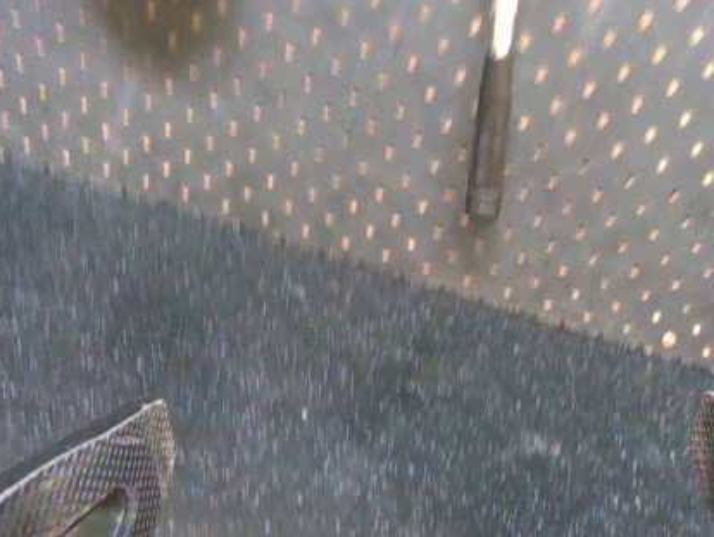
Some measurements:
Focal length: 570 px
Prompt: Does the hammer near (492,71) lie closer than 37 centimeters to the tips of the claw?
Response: Yes

